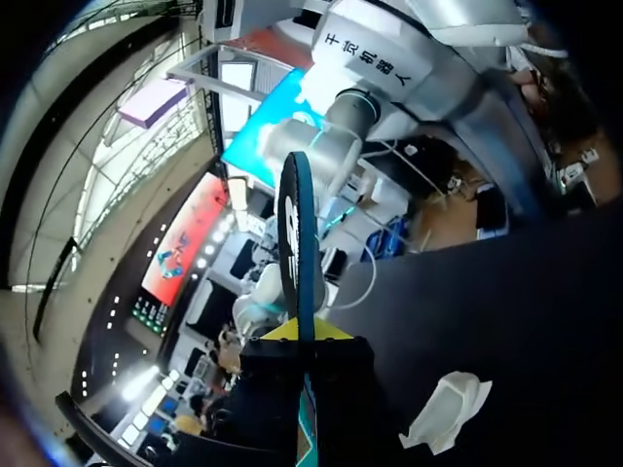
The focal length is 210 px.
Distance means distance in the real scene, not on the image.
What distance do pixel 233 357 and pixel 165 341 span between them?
6.047 m

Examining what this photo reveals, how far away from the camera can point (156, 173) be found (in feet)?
15.238

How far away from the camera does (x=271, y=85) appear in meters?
2.237

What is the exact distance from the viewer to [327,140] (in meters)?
0.364

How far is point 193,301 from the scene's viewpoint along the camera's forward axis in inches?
233.89

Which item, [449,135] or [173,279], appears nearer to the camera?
[449,135]

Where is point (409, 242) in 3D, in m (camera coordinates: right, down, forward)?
(1.010, 0.042, 1.918)

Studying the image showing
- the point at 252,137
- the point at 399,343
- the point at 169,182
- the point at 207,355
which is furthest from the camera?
the point at 169,182

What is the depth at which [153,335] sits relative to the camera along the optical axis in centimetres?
513.6

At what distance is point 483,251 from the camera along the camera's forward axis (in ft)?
1.231

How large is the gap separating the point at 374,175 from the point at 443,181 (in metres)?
0.767

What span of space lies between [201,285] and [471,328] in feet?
23.569

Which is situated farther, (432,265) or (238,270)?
(238,270)

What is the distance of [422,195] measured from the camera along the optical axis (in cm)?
193.2

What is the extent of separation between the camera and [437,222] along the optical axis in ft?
5.444

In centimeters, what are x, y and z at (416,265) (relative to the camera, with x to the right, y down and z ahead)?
(35.4, 8.8, 61.8)

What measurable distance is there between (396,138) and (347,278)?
75.9 cm

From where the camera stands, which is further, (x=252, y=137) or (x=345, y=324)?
(x=252, y=137)

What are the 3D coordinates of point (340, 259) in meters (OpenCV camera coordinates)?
(0.493, 0.334, 3.292)

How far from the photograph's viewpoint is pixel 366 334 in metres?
0.658

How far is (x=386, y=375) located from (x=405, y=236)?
6.019 feet

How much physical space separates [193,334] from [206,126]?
6.653 meters

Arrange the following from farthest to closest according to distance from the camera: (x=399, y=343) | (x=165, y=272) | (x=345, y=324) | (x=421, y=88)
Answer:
(x=165, y=272), (x=345, y=324), (x=399, y=343), (x=421, y=88)
